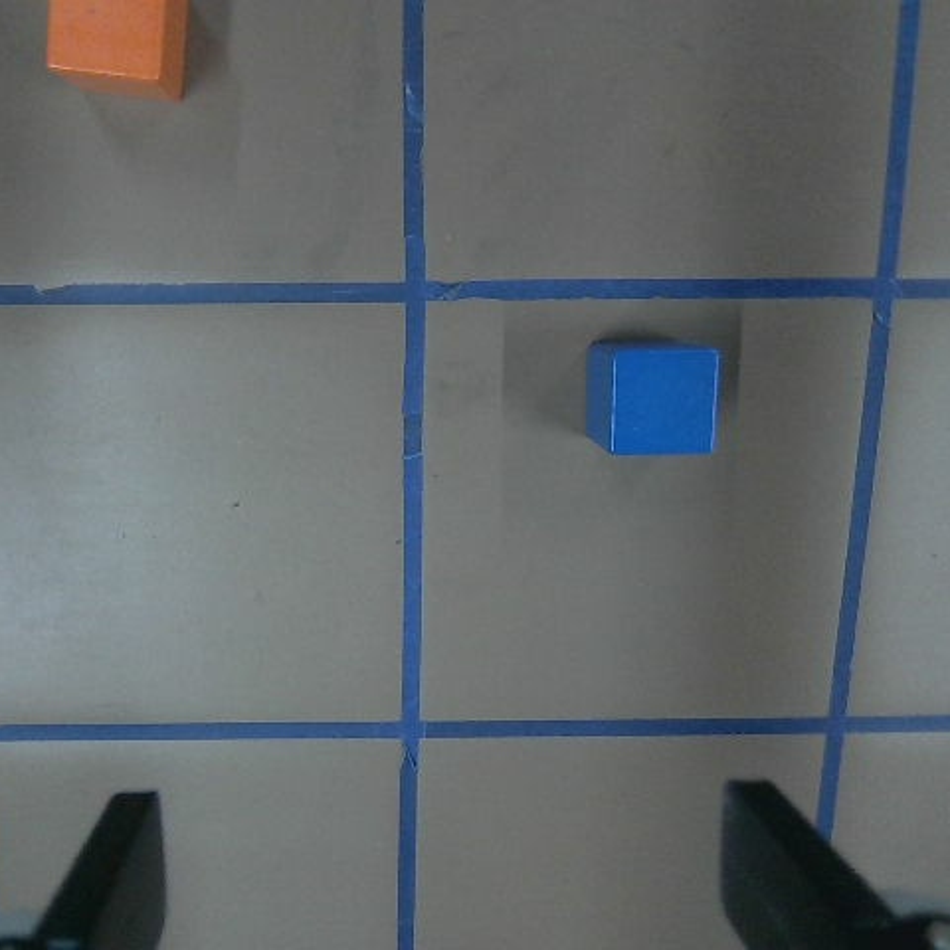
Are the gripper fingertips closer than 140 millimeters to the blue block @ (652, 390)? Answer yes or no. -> no
